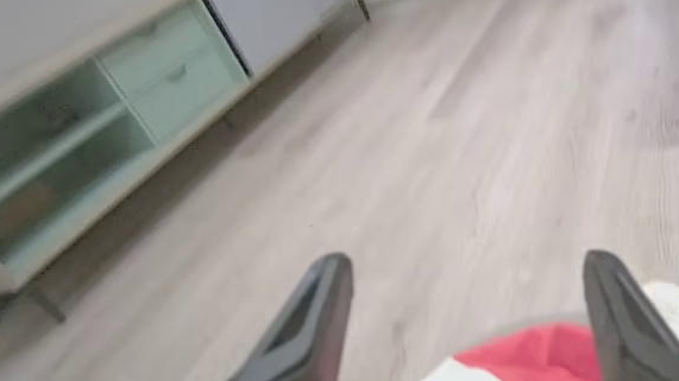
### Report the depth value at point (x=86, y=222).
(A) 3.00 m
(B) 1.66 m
B

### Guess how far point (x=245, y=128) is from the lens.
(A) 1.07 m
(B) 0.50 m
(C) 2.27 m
C

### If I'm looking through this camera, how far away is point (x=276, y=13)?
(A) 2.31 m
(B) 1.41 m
A

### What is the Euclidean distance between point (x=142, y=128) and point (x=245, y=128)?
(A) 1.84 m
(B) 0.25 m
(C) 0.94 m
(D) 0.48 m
D

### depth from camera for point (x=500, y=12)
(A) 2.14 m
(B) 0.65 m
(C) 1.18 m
A

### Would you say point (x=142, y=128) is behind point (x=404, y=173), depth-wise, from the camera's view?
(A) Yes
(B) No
A

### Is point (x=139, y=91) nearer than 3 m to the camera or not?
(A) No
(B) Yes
B

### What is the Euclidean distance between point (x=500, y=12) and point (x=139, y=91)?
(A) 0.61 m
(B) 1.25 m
B

